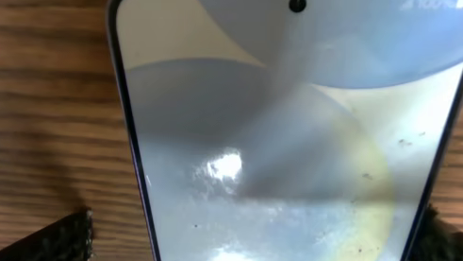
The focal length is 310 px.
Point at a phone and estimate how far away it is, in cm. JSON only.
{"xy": [294, 73], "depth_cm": 6.7}
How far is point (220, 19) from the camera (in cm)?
6.3
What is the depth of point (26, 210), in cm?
9.3
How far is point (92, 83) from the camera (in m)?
0.07
